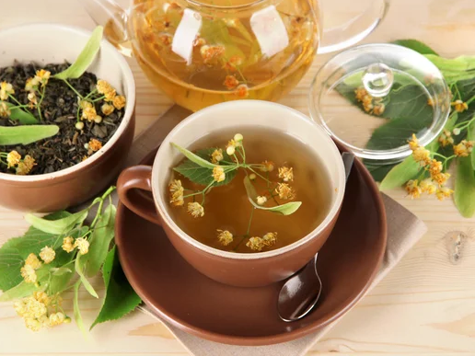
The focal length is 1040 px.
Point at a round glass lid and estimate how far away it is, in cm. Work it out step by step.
Location: (379, 99)
Opposite edges: (311, 94), (449, 107)
Apparent size = √((449 - 311)² + (107 - 94)²) = 139 px
Real size ≈ 9.0 cm
Depth = focal length · real size / apparent size = 1040 · 9.0 / 139 = 67.3 cm
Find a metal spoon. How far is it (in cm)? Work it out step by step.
Location: (305, 281)
Opposite edges: (288, 321), (353, 155)
Apparent size = √((353 - 288)² + (321 - 155)²) = 178 px
Real size ≈ 9.7 cm
Depth = focal length · real size / apparent size = 1040 · 9.7 / 178 = 56.7 cm
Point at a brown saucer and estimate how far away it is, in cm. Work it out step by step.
Location: (255, 303)
Opposite edges: (137, 292), (382, 257)
Apparent size = √((382 - 137)² + (292 - 257)²) = 247 px
Real size ≈ 13.7 cm
Depth = focal length · real size / apparent size = 1040 · 13.7 / 247 = 57.7 cm
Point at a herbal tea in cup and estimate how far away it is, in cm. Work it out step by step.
Location: (242, 190)
Opposite edges: (119, 192), (343, 189)
Apparent size = √((343 - 119)² + (192 - 189)²) = 224 px
Real size ≈ 12.5 cm
Depth = focal length · real size / apparent size = 1040 · 12.5 / 224 = 58.0 cm
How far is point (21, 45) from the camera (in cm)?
65.4
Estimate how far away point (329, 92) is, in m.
0.685
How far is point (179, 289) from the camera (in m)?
0.576
